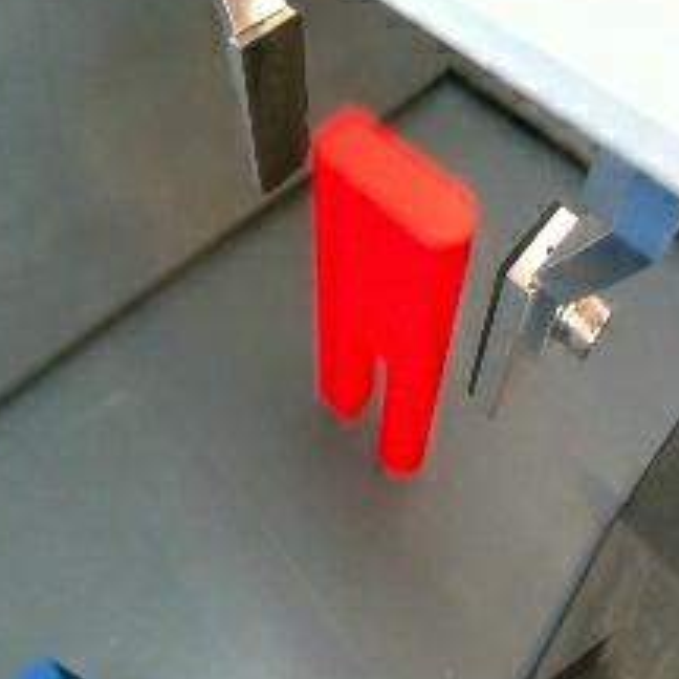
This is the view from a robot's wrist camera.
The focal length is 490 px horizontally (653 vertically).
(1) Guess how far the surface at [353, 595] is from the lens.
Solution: 0.183 meters.
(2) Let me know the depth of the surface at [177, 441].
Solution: 0.213 meters.
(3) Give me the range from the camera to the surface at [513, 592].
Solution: 0.184 meters.
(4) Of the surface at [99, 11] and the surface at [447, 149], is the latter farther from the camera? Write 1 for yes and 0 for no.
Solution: 1
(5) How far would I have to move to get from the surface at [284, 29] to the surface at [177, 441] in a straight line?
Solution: 0.137 meters.
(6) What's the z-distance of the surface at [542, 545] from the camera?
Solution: 0.192 meters.
